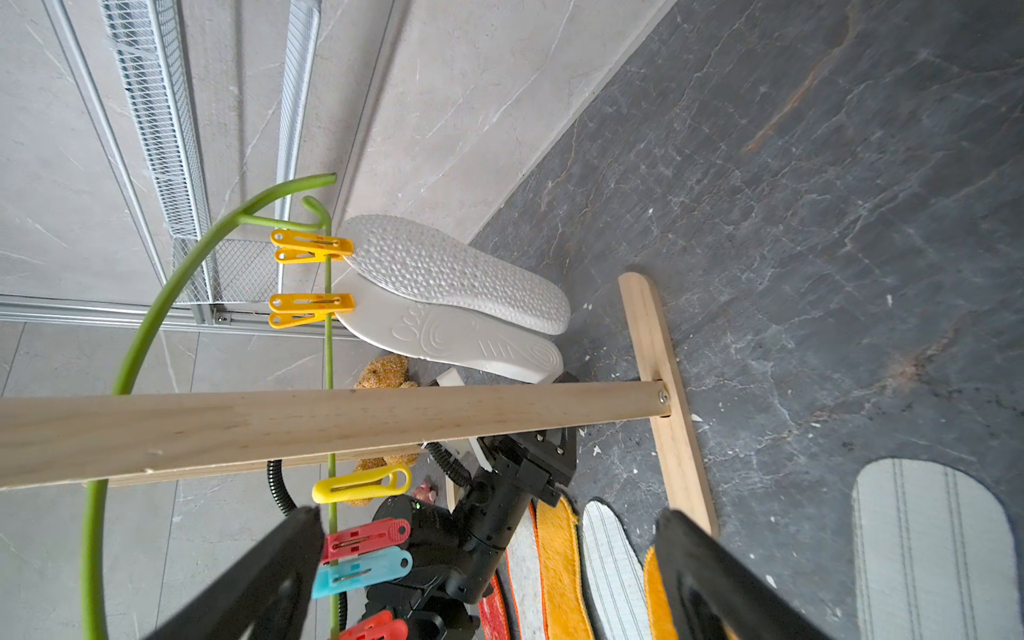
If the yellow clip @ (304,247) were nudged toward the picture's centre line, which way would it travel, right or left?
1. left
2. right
2. right
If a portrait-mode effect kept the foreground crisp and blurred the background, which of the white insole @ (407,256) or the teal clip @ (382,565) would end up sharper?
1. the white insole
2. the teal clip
2. the teal clip
